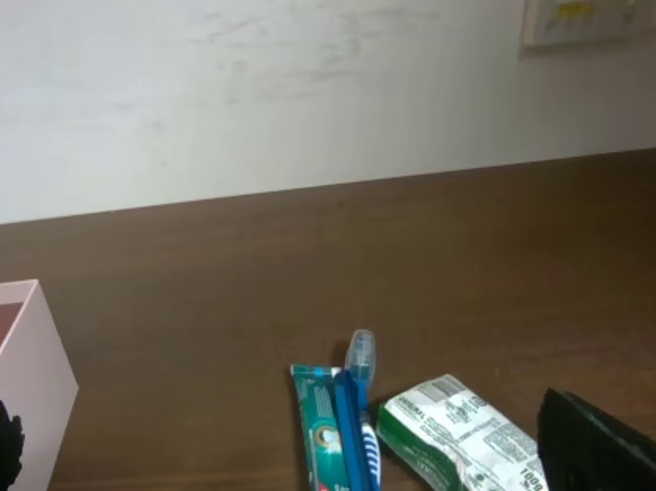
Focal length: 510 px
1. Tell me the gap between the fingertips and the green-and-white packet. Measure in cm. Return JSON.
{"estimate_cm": 19.8}
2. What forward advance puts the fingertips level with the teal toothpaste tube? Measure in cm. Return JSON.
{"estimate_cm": 19.1}
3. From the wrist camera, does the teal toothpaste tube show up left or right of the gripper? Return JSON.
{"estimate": "right"}
